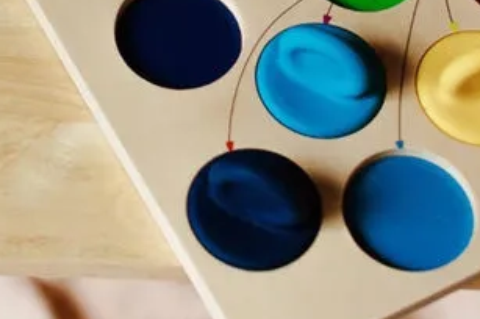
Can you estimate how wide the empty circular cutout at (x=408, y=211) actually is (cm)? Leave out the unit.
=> 5.9
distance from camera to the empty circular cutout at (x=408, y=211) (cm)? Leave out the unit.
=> 99.8
